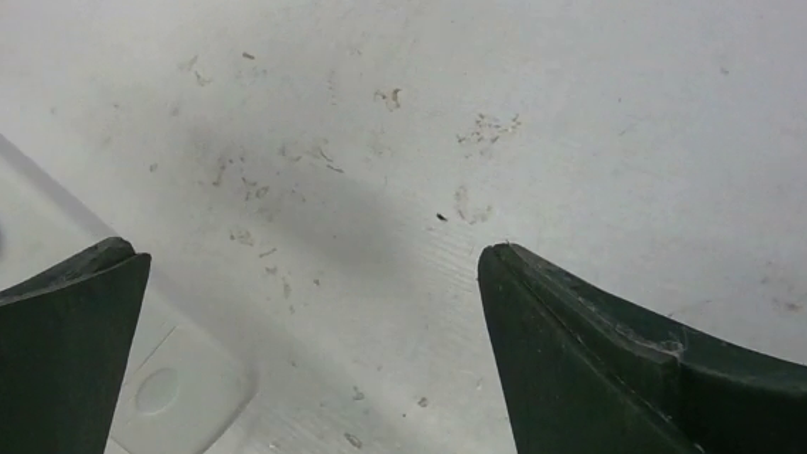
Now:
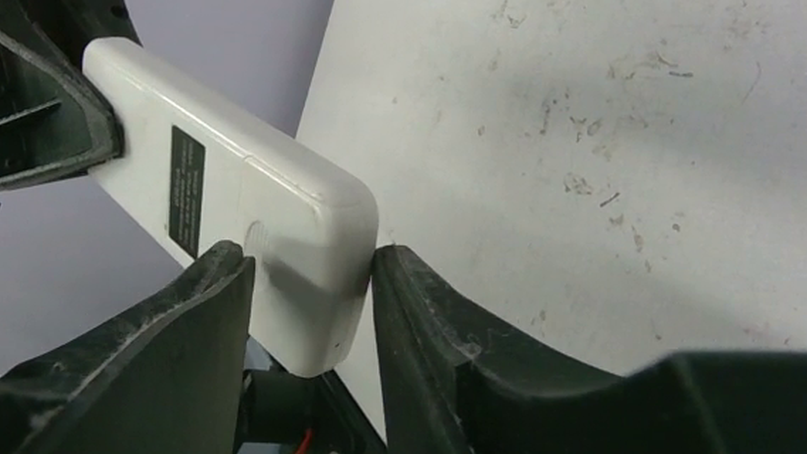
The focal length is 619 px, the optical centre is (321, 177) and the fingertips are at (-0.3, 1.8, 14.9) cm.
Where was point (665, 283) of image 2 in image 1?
[304, 324]
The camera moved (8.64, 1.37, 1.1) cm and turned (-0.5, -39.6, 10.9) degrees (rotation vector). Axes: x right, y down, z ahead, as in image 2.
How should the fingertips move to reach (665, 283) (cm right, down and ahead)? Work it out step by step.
Same point in image 1: (304, 324)
Lens distortion: small
Without the rotation = (304, 324) rotated by (0.5, 39.6, -10.9) degrees = (843, 310)
Parallax in x = 843 - 665 = 178 px
Pixels from centre = 843 - 321 = 522 px
Depth = (focal length × move right - pixels from centre × move ahead) / parallax = (619 × 8.64 - 522 × 1.1) / 178 = (5348.16 - 574.2) / 178 = 4773.96 / 178 = 26.8 cm
Right of the camera ≈ 15.0 cm
Down from the camera ≈ 4.6 cm
From the fingertips = (right, down, depth) - fingertips = (15.0, 4.6, 26.8) - (-0.3, 1.8, 14.9) = (15.3, 2.8, 11.9) cm
Between the fingers? no
